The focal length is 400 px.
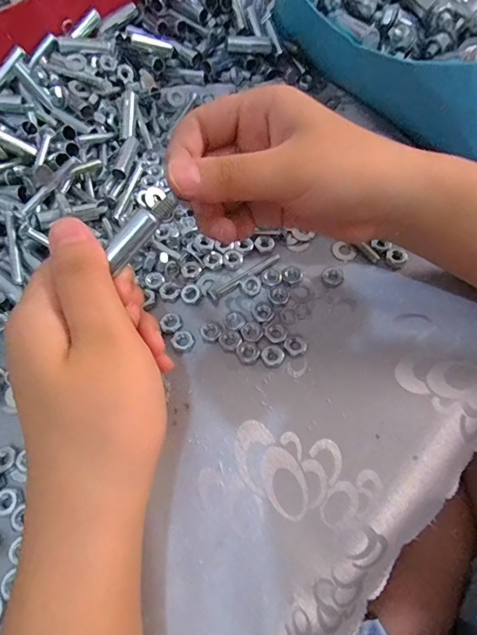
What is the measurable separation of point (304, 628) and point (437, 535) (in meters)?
0.266

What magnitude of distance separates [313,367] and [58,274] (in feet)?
0.491

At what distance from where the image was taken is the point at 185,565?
0.192 metres

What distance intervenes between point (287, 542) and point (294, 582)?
0.017 metres

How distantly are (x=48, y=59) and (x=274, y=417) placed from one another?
323mm

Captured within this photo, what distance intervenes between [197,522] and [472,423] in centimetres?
16.0

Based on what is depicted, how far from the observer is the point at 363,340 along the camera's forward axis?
0.243 metres

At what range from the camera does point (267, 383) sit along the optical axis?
0.231 m

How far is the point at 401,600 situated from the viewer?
1.223 ft

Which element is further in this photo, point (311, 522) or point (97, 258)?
point (311, 522)

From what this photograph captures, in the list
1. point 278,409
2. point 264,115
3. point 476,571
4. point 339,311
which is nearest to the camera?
point 264,115

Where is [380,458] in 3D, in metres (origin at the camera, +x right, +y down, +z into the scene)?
(0.076, 0.075, 0.211)

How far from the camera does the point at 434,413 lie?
0.220 m

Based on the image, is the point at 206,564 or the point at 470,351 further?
the point at 470,351

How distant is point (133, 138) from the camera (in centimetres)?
30.8

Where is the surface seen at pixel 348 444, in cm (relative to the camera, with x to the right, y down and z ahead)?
(6.0, 6.9, 21.4)

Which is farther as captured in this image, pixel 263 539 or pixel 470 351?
pixel 470 351

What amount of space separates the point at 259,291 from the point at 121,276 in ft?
0.358

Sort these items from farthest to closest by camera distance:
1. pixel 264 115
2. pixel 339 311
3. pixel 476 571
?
pixel 476 571, pixel 339 311, pixel 264 115

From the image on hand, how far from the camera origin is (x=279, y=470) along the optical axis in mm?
210

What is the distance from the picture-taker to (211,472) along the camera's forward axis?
0.691ft

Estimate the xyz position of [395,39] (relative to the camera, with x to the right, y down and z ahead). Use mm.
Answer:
(99, -177, 251)

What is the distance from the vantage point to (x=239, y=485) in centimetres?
20.7
